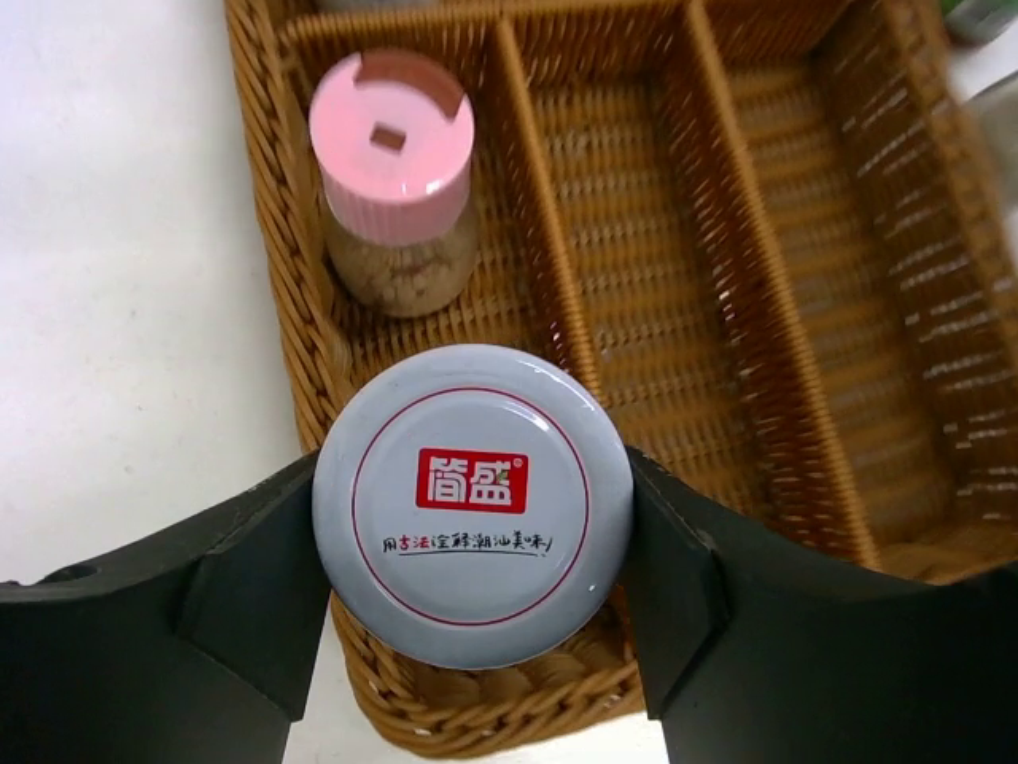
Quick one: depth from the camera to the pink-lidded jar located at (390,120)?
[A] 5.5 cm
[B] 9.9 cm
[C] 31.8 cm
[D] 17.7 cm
[D]
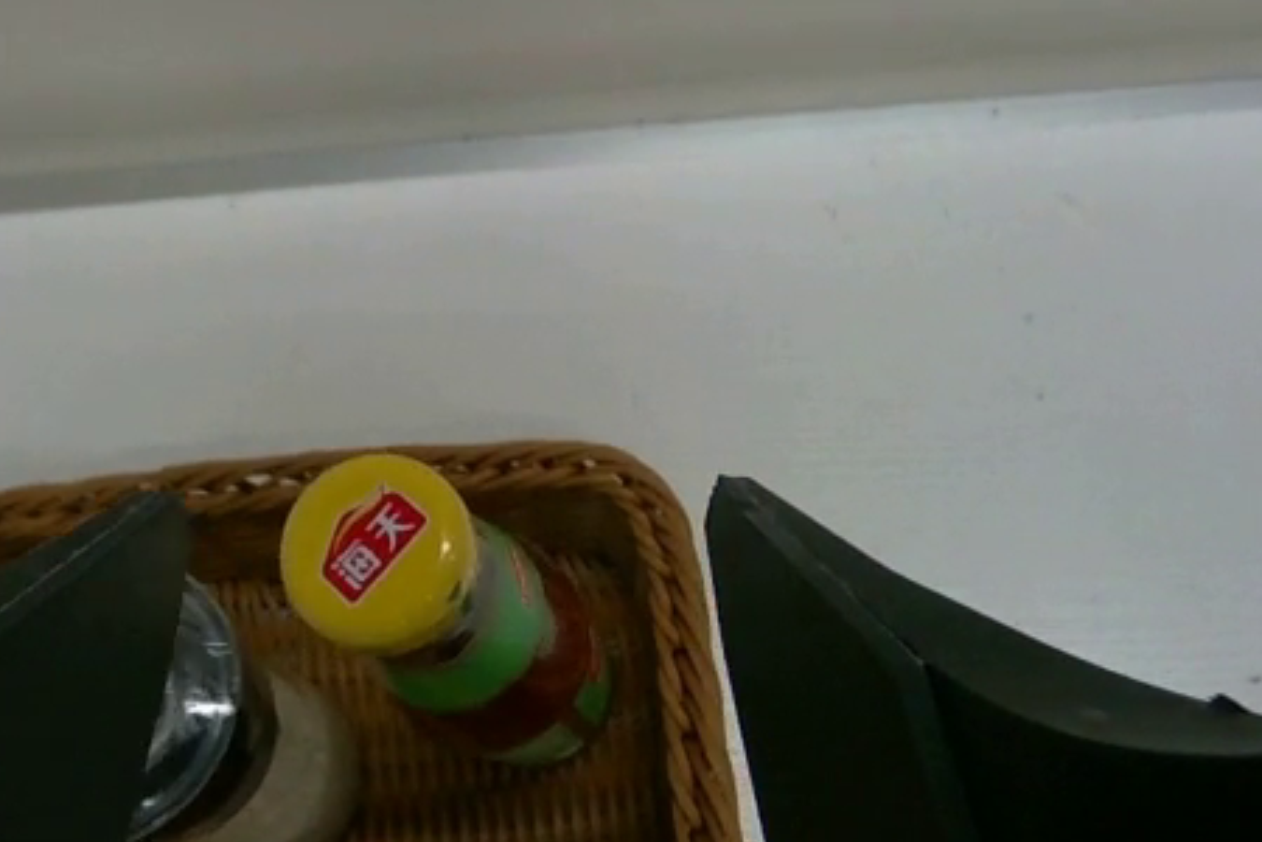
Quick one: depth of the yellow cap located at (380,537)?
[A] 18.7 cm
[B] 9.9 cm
[A]
